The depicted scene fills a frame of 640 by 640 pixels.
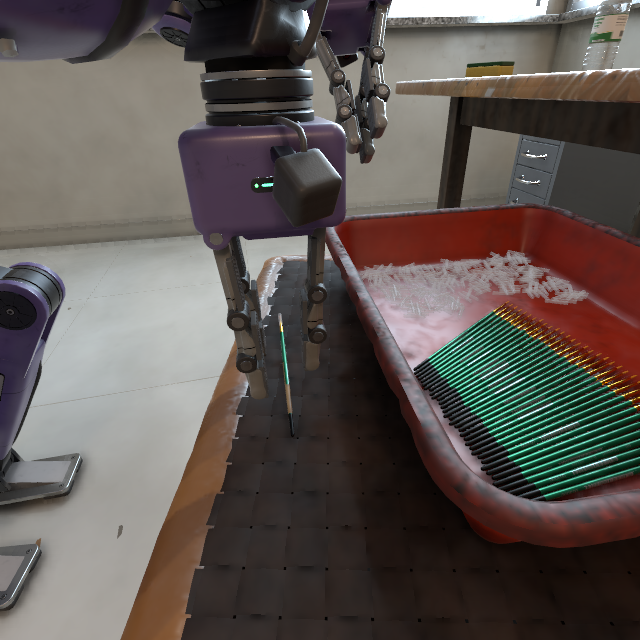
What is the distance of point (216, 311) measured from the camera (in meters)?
1.46

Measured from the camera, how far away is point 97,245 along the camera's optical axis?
2143 mm

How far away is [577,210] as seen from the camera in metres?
1.52

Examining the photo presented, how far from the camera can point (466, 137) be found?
102.1 cm

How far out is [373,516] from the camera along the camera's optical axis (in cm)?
24.5

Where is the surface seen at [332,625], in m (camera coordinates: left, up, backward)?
(-0.006, -0.156, -0.197)

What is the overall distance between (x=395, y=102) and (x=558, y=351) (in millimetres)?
2043

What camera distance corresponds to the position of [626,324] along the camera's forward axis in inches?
16.34

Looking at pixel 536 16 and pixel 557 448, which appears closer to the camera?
pixel 557 448

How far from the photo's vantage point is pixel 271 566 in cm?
22.2

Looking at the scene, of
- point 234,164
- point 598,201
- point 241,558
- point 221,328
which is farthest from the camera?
point 598,201

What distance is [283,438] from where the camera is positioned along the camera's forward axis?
0.30 metres

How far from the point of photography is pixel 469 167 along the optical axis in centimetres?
226.5

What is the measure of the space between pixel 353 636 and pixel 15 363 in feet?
2.26

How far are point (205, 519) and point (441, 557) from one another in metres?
0.15

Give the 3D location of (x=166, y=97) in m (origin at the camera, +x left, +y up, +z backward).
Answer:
(0.753, 1.091, -1.885)

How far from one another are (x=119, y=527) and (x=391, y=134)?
2123mm

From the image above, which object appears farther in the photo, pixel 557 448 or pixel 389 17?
pixel 389 17

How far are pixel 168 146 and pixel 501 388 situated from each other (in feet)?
7.01

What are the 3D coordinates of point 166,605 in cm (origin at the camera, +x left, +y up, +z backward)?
(8.2, -15.2, -20.5)

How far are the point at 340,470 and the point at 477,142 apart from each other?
2.40 m

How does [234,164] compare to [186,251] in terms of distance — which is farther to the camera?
[186,251]

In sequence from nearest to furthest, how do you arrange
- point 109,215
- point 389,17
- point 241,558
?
point 241,558 → point 389,17 → point 109,215
